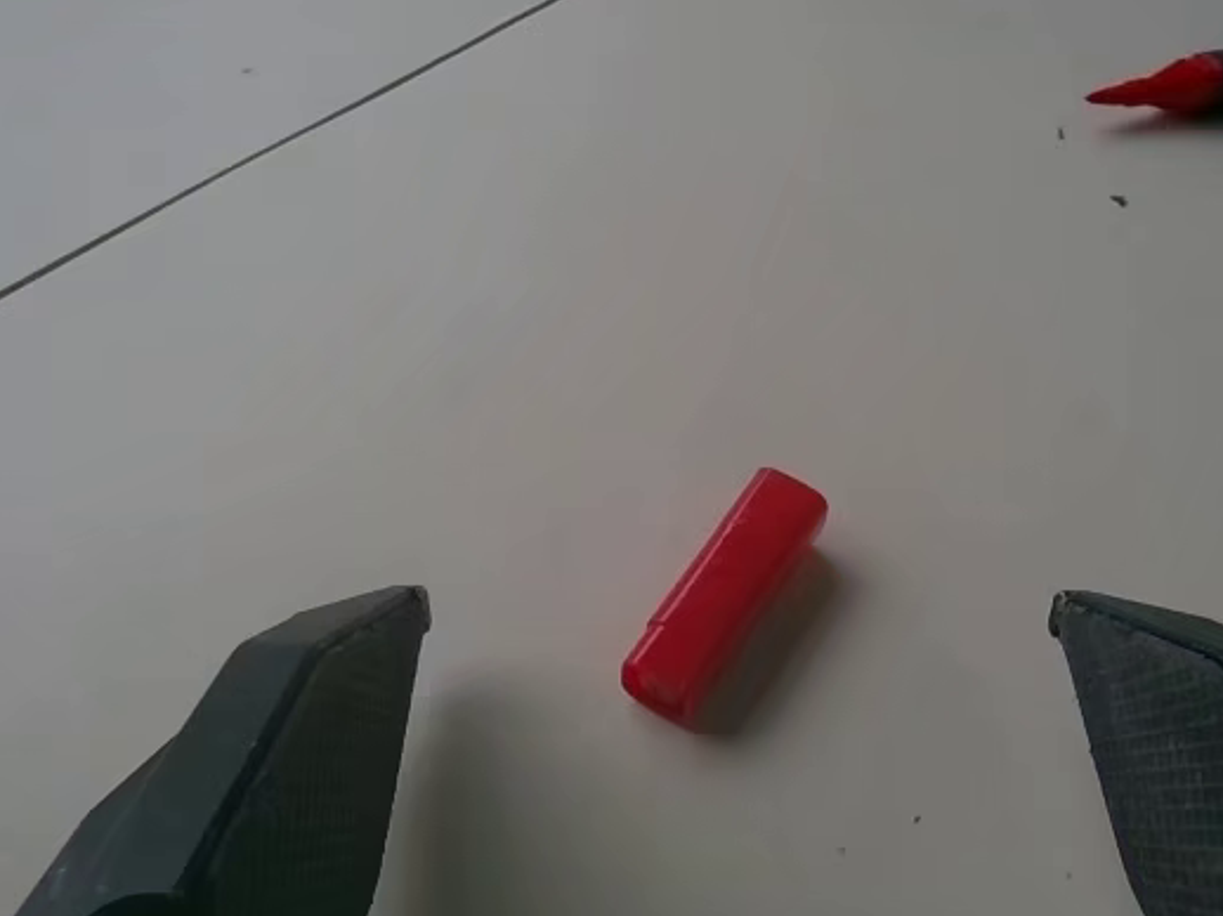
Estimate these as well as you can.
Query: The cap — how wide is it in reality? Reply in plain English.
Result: 1.0 cm wide.
